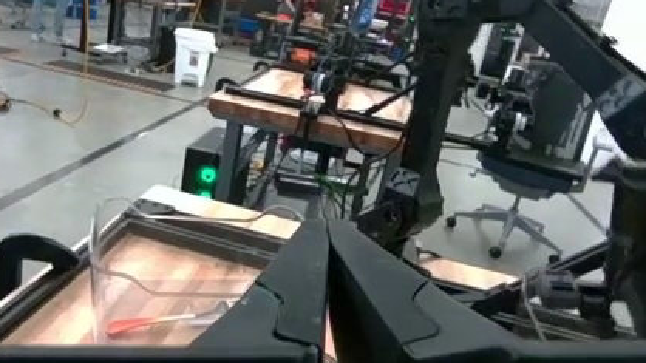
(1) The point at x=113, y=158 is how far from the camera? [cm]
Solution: 328.6
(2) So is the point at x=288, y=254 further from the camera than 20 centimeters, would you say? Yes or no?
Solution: No
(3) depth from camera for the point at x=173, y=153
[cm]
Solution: 358.3
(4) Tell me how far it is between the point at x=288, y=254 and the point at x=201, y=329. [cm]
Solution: 50.8
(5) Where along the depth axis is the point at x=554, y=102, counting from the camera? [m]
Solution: 2.795
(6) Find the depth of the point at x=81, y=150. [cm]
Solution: 328.3
